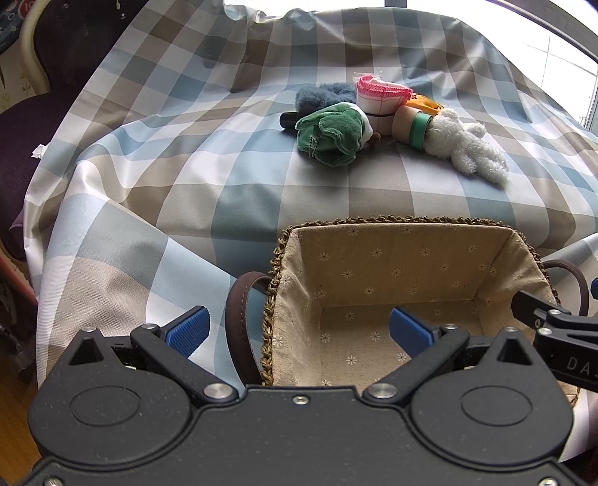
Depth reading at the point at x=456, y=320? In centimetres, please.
24.8

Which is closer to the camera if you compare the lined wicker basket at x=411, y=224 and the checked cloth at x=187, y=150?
lined wicker basket

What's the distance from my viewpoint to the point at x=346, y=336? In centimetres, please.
24.6

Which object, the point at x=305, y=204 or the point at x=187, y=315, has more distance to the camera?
point at x=305, y=204

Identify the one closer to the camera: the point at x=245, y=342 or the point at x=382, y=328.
point at x=245, y=342

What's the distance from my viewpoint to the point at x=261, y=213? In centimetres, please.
25.1

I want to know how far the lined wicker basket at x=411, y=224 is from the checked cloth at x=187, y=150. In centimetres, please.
28.4

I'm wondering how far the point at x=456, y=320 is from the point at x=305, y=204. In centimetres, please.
19.3

